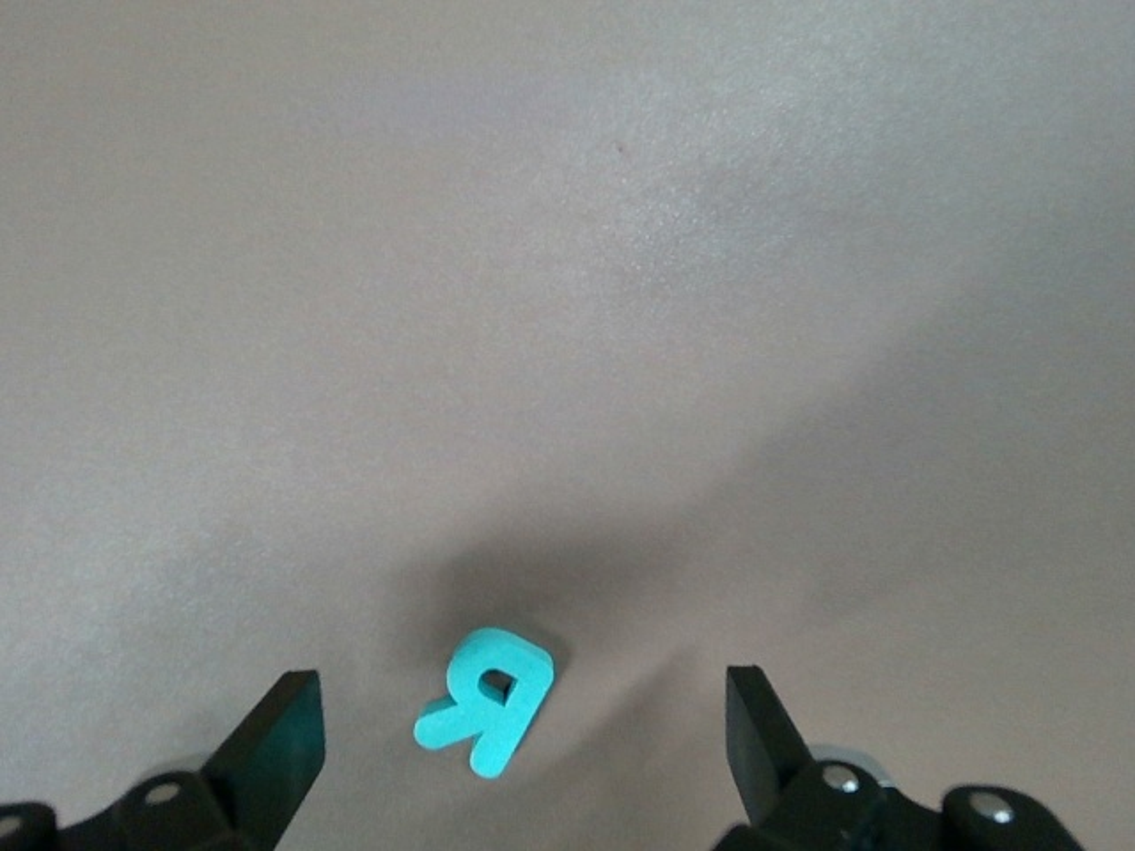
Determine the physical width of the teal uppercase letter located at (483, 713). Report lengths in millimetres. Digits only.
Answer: 24
